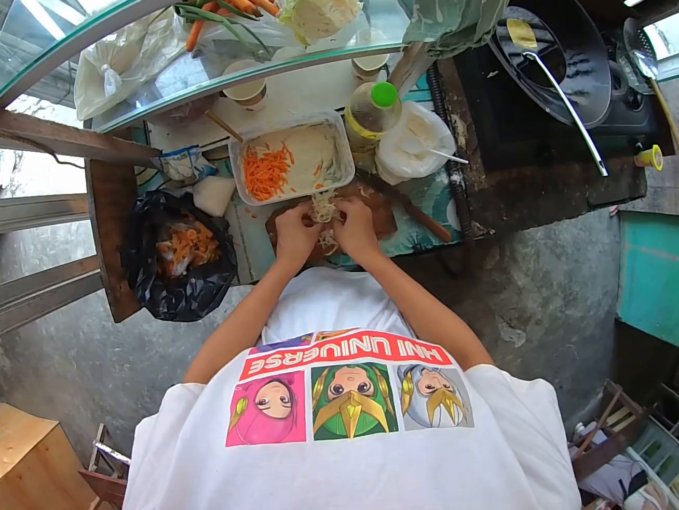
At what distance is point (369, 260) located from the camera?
47.3cm

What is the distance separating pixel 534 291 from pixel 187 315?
160.0 centimetres

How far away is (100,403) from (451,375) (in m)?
2.143

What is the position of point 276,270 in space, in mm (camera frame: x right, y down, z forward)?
(-92, 23, 464)

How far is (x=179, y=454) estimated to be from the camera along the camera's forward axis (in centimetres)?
19.0

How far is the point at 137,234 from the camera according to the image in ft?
1.600

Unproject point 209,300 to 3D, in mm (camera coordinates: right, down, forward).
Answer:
(-224, 81, 520)

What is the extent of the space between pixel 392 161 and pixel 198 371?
42.6cm

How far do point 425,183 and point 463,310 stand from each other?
107.9 cm

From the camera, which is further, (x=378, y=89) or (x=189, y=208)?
(x=189, y=208)

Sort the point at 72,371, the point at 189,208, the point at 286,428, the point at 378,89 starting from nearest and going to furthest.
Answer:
the point at 286,428, the point at 378,89, the point at 189,208, the point at 72,371

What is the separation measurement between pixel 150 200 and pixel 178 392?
0.333m

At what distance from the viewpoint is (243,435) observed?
21.1 centimetres

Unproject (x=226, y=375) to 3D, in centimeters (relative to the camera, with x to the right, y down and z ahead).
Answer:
(-10.7, 11.8, 28.0)

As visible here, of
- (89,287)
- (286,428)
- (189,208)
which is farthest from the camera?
(189,208)

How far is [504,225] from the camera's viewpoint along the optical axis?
615 mm

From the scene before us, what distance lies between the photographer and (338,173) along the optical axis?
58.8cm

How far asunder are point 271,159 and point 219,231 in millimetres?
165

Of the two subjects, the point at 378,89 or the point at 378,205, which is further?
the point at 378,205

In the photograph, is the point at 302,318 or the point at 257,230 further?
the point at 257,230

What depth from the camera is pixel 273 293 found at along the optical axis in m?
0.451

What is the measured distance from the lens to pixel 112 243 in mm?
458

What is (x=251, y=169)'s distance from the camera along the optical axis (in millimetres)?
546
